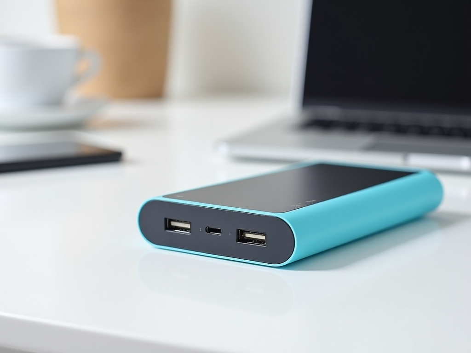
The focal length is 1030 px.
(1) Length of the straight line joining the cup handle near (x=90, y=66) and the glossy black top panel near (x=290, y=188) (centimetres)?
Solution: Approximately 53.2 cm.
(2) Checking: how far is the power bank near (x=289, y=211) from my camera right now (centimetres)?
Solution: Maybe 44.9 cm.
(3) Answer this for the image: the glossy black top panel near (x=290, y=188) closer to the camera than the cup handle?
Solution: yes
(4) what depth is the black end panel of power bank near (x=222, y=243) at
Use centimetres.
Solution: 46.1 cm or so.
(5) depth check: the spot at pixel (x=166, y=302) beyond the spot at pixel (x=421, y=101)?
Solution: no
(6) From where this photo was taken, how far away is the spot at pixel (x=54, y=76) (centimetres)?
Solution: 91.5 cm from the camera.
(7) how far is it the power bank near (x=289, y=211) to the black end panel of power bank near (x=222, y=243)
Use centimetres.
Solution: It comes to 3.5 cm.
